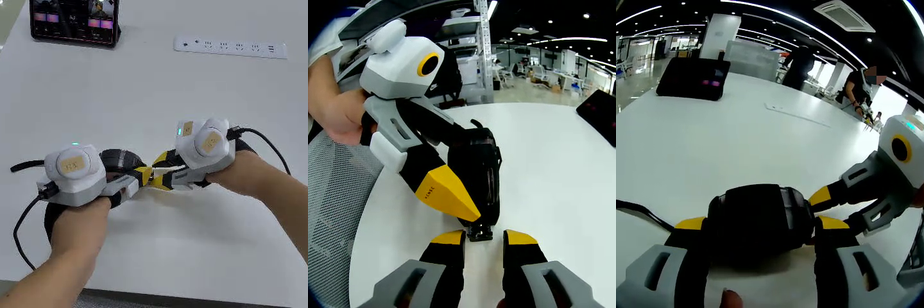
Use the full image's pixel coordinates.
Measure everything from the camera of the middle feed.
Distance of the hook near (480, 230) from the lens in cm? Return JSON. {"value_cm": 11.6}
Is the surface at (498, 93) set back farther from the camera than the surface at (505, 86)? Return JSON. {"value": false}
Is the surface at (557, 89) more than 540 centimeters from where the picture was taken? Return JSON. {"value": false}
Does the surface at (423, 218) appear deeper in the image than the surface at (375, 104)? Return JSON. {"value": true}
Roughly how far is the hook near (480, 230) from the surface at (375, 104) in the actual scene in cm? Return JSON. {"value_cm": 14.6}
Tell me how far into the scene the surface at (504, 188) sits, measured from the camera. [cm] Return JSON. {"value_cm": 17.2}
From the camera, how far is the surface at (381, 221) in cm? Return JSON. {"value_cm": 16.0}
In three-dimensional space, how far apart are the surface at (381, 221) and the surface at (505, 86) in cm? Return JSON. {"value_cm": 416.1}
